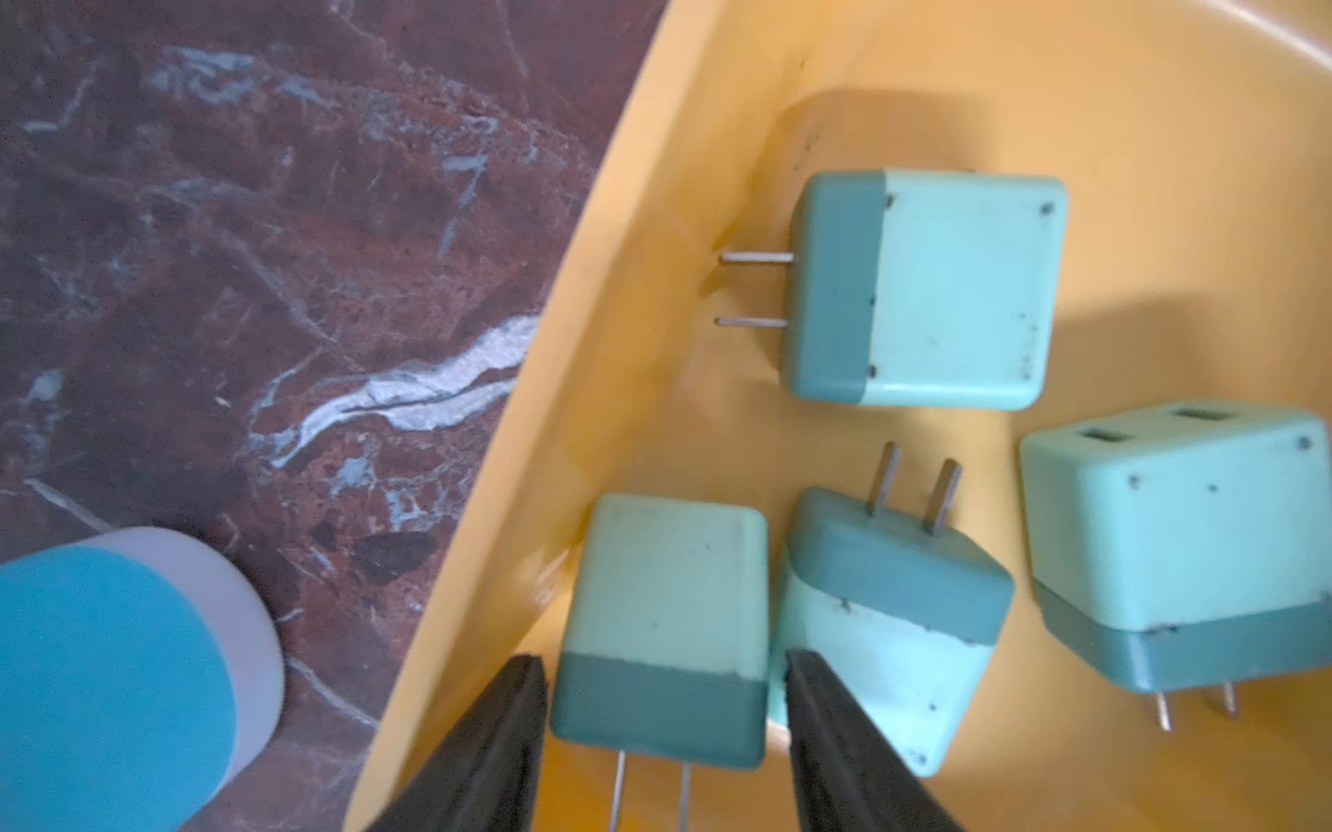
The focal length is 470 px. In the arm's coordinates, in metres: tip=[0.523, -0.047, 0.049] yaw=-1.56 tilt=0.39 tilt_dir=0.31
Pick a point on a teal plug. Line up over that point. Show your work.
Teal plug: at (923, 258)
Going straight down, the gripper lands at: (663, 677)
Offset right in the image ≈ 0.047 m
Offset up in the image ≈ 0.076 m
Image right, in the arm's axes = (cos(yaw), sin(yaw)) = (cos(-1.56), sin(-1.56)) = (0.011, -1.000)
Image up, in the arm's axes = (-sin(yaw), cos(yaw)) = (1.000, 0.011)
Move = offset right × image right + offset up × image up = 0.047 × (0.011, -1.000) + 0.076 × (1.000, 0.011) = (0.077, -0.046) m
Goal = tip + move = (0.523, -0.047) + (0.077, -0.046) = (0.600, -0.093) m
Length of the move = √(0.077² + (-0.046)²) = 0.090 m
Lined up before the move (within 0.02 m)? 0.090 ≥ 0.02, so no
